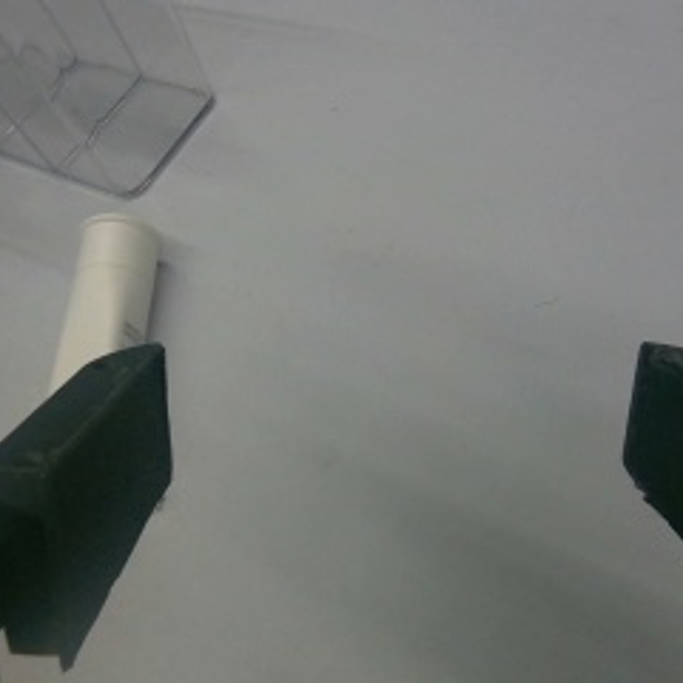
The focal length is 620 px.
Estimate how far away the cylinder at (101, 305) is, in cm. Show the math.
Real span ≈ 2.3 cm
Edge pixels: (70, 299), (148, 316)
Span in the image = √((148 − 70)² + (316 − 299)²) = 80 px
Distance = focal length × real span ÷ span in the image = 620 × 2.3 ÷ 80 = 17.8 cm
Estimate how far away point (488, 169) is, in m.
0.20
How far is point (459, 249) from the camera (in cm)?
19.1
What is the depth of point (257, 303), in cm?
19.7
